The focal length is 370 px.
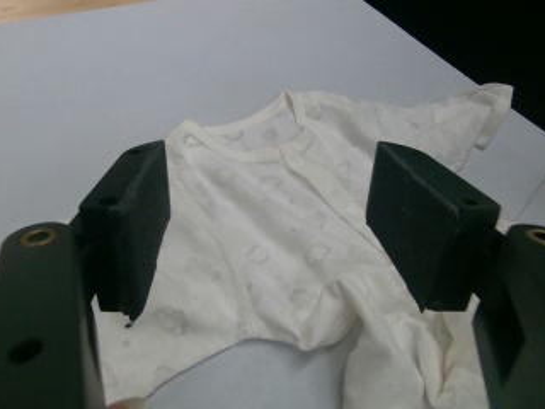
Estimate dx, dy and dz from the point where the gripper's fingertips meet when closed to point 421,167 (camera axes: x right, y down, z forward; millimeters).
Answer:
(42, -5, -9)

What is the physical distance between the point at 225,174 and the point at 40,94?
0.150 m

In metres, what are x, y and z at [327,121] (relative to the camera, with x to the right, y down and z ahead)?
(0.049, -0.075, 0.339)

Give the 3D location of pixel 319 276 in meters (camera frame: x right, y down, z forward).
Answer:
(0.030, 0.047, 0.244)

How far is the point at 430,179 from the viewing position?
0.093 meters

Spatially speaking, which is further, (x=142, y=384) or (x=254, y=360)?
(x=254, y=360)

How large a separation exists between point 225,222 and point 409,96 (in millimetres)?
285

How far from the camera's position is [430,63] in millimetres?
481

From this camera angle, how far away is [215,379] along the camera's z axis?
189 millimetres

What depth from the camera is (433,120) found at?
397mm

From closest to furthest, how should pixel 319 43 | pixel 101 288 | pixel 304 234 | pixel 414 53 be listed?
pixel 101 288 → pixel 304 234 → pixel 319 43 → pixel 414 53

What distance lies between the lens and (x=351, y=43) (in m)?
0.449

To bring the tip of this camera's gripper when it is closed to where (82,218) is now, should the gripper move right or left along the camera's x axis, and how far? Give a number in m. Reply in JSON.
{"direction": "left", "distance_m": 0.036}

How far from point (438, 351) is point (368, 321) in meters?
0.052

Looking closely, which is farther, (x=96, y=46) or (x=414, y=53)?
(x=414, y=53)

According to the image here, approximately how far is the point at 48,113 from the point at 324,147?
214mm

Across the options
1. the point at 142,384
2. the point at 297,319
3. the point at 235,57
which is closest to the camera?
the point at 142,384

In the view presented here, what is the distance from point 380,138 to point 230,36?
0.183 metres

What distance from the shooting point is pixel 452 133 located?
1.271ft

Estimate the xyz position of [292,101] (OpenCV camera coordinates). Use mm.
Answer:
(17, -93, 338)

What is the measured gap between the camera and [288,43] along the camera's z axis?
40.3 cm

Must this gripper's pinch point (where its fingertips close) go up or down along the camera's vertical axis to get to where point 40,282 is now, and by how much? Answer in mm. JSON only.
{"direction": "down", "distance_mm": 18}

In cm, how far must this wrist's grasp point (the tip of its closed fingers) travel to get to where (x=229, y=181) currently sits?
15.7

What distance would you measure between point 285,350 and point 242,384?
3.1cm

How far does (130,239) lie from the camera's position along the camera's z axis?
0.254 ft

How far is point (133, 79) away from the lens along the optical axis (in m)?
0.298

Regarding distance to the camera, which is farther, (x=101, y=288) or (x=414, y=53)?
(x=414, y=53)
